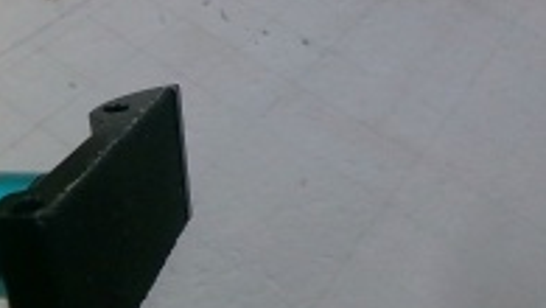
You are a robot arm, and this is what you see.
> distance camera the spot at [49, 256]
I need it in mm. Leave out the unit.
69
> How far is it from the spot at [337, 63] over to the spot at [49, 256] (mm)? Leave out the unit.
149
> Is the spot at [284, 130] more distant from the camera than 130 millimetres? True or false?
true
> Find the distance between the spot at [21, 228] and the camera. I need it in mm. Leave out the unit.
68
> Tell me how far it is between the spot at [284, 130] and the spot at [21, 228]. I need it in mm. Leave out the unit.
125
> Is the spot at [155, 43] less than 500 millimetres from the camera? True or false?
true
